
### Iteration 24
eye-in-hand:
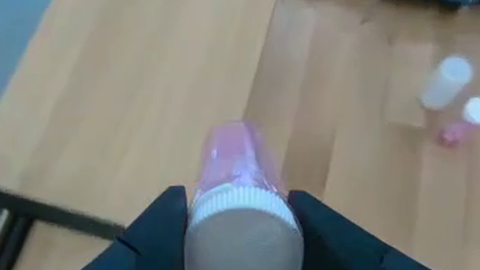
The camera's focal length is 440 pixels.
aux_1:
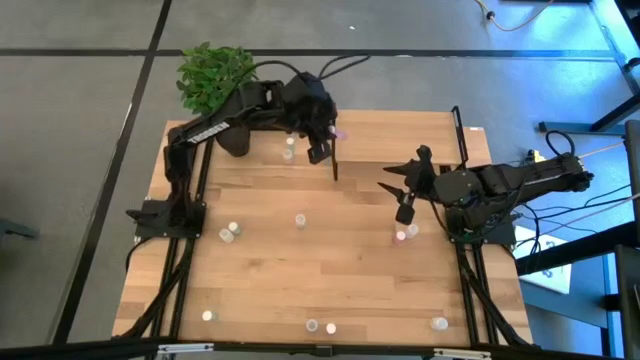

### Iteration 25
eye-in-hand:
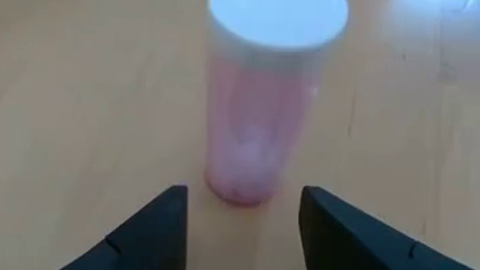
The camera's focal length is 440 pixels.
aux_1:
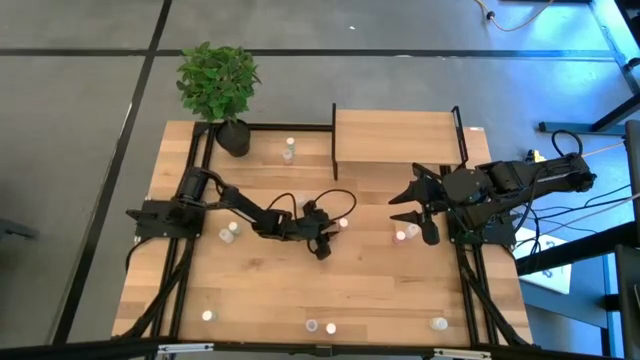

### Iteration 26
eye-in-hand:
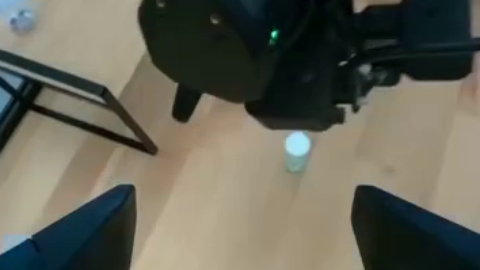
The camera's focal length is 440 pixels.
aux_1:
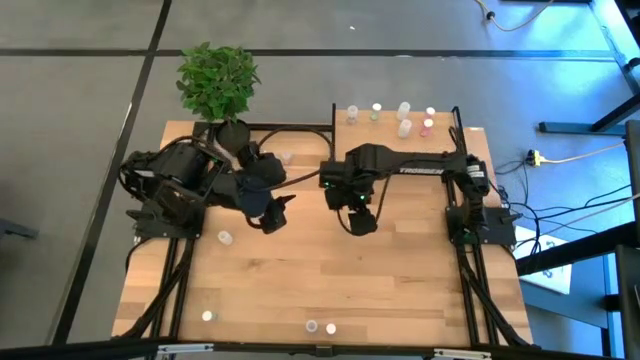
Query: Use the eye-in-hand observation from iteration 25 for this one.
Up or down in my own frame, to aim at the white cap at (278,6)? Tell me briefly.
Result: Up, in the image.
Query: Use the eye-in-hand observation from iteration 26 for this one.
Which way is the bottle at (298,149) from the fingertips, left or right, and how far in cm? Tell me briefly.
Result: For the bottle at (298,149): 9.0 cm right.
